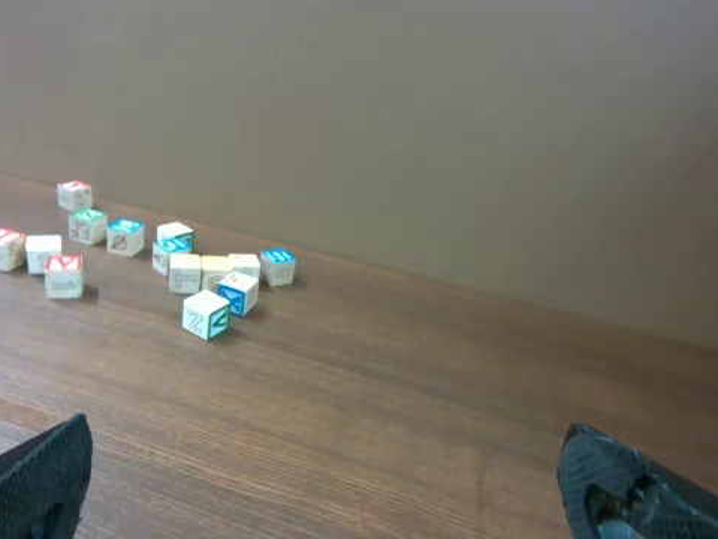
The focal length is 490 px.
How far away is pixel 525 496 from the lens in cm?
34.6

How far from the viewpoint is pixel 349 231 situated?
0.638 m

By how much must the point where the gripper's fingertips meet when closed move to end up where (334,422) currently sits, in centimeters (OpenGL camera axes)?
(-1.2, -8.2, -27.3)

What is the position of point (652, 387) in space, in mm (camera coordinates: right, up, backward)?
(301, -121, -517)

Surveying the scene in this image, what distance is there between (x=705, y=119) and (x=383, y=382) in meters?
0.442

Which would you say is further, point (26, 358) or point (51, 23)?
point (51, 23)

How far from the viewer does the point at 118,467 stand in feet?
0.951

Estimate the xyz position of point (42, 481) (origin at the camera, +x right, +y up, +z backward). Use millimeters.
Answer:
(-52, -35, -75)

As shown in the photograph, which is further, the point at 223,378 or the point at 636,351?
the point at 636,351

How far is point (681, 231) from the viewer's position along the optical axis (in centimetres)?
58.1

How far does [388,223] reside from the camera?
62.6 centimetres

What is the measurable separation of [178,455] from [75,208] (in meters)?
0.437

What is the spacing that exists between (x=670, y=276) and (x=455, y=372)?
12.92 inches

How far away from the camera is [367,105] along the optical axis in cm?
57.2

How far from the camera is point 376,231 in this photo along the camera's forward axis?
63.3 cm

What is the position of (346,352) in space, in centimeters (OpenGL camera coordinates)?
(-1.3, -7.8, -45.4)

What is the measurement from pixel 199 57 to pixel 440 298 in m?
0.414

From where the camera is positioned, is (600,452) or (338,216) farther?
(338,216)

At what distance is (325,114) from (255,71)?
99mm

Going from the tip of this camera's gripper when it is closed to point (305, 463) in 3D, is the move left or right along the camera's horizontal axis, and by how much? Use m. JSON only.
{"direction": "left", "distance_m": 0.030}

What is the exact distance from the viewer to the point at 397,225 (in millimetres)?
625

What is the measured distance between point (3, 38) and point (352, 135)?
1.560 feet

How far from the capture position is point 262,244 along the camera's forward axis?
63.8 cm

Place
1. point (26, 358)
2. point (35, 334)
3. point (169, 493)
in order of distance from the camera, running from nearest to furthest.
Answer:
point (169, 493) → point (26, 358) → point (35, 334)

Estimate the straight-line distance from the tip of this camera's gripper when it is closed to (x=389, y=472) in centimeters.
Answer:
26.5

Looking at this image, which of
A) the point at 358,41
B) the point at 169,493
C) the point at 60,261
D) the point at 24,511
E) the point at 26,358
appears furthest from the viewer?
the point at 358,41

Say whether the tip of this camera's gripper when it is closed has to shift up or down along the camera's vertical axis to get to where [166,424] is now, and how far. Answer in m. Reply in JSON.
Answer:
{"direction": "down", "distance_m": 0.073}
